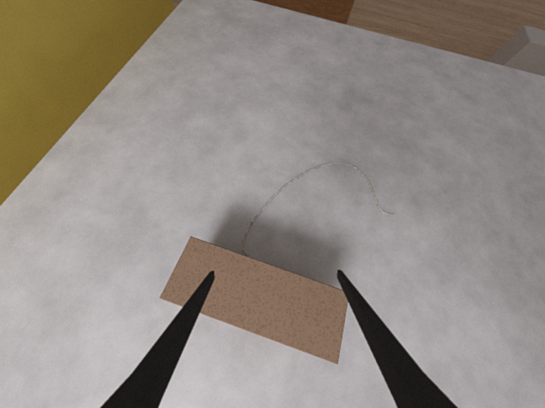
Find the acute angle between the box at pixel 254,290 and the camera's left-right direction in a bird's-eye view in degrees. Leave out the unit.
18
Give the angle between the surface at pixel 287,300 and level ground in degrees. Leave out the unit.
0
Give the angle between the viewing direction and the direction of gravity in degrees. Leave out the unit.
23
